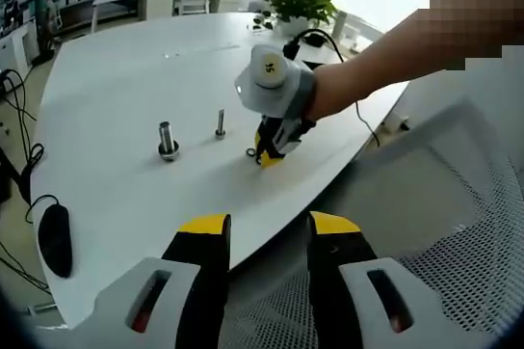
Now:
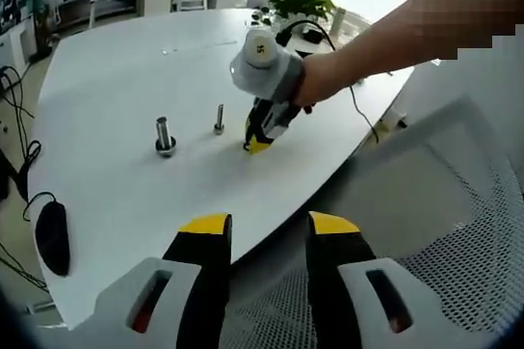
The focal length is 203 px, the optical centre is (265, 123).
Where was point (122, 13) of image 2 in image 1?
[125, 17]
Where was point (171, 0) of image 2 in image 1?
[173, 4]
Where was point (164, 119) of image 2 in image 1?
[167, 123]
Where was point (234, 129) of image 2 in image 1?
[235, 135]
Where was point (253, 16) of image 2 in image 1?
[255, 20]
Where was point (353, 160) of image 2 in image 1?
[355, 164]
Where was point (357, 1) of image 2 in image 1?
[359, 4]
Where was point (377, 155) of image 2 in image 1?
[378, 159]
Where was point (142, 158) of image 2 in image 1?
[144, 162]
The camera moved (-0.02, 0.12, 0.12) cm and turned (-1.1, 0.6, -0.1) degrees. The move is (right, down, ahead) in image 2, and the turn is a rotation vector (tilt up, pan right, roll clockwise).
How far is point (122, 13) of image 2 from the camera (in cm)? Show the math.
In image 1: (125, 17)
Lens distortion: too large to triangulate
Depth by eye ≈ 326.1 cm
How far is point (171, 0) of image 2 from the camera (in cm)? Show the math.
In image 1: (173, 4)
Lens distortion: too large to triangulate
Depth by eye ≈ 298.2 cm
